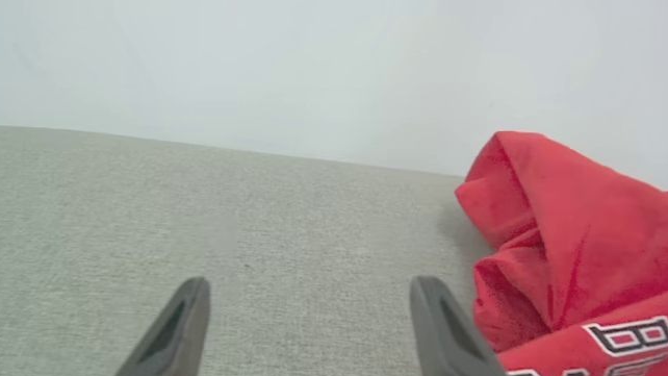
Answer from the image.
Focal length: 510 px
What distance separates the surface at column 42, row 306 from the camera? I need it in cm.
21.5 centimeters

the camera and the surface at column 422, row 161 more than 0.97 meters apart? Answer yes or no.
No

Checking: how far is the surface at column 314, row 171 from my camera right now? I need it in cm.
40.6 centimeters

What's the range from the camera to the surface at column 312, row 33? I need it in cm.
57.4 centimeters

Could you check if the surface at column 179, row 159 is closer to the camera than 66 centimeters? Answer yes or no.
Yes

